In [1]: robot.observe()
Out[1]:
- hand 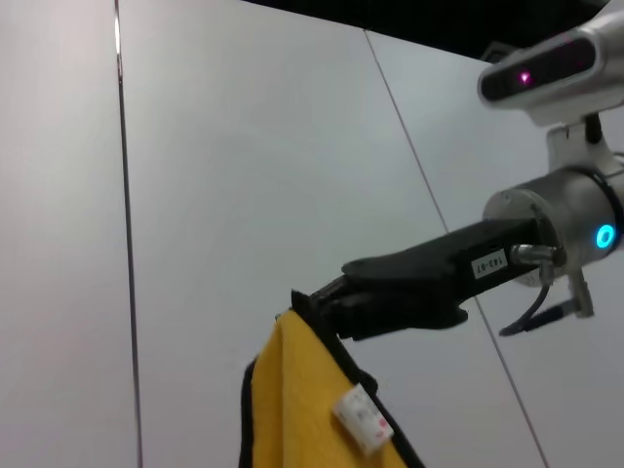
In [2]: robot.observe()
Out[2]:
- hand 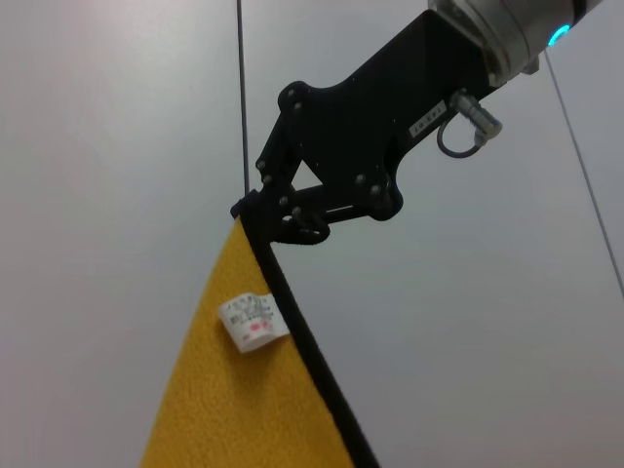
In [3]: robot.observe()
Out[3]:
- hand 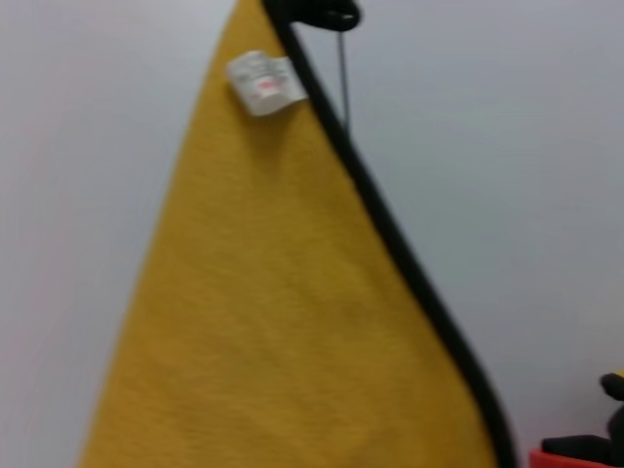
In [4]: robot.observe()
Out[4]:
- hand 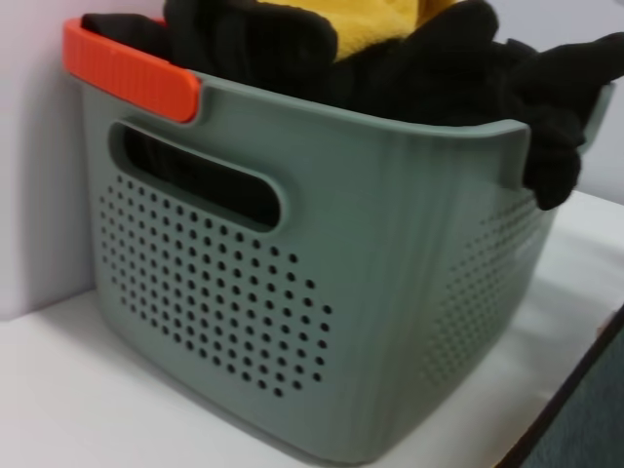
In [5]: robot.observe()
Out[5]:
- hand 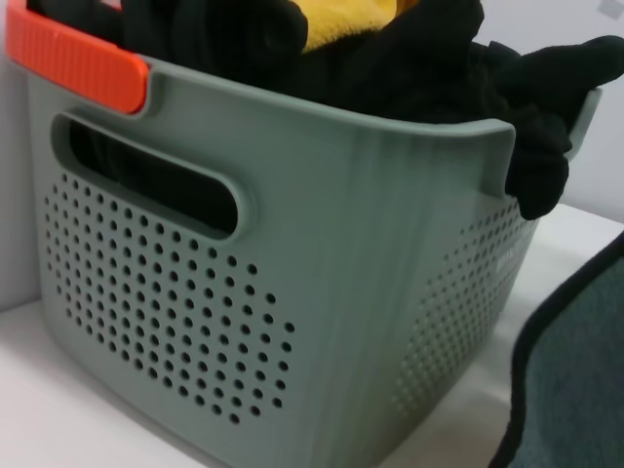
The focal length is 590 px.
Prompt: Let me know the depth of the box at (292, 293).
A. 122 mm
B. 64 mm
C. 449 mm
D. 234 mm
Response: D

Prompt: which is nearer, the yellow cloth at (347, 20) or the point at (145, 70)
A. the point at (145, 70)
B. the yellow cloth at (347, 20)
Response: A

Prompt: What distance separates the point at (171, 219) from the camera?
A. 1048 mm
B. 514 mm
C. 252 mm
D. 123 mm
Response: C

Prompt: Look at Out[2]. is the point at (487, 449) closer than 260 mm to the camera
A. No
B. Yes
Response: A

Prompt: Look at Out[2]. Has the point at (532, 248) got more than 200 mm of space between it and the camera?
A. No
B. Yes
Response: B

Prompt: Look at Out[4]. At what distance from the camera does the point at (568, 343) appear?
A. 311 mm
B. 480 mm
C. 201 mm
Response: B

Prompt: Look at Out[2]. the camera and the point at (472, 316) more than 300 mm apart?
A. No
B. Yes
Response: B

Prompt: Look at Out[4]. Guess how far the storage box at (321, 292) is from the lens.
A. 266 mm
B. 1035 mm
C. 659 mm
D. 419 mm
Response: A

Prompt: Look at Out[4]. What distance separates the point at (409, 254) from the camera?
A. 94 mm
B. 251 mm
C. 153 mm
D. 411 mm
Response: B

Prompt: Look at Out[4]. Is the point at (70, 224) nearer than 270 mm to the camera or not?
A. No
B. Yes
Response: A

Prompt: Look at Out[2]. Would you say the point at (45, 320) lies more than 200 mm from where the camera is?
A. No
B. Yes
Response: B

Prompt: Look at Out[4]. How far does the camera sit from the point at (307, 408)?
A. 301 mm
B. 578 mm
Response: A

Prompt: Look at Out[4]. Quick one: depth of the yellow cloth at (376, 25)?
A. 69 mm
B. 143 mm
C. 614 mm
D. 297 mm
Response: D

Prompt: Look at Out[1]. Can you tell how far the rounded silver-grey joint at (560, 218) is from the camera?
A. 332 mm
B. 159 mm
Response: A

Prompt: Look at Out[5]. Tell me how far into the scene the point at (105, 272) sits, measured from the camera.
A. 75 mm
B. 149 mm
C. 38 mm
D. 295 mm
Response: D

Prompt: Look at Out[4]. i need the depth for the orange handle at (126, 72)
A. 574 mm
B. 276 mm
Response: B

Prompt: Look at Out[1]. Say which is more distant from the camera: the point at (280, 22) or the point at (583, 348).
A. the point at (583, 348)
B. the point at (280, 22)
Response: B

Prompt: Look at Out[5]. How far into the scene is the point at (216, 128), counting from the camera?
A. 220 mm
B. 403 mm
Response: A

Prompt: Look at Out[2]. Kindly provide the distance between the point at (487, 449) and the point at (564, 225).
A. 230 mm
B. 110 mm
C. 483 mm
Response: A

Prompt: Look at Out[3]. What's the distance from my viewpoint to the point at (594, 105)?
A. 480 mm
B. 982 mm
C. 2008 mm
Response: A

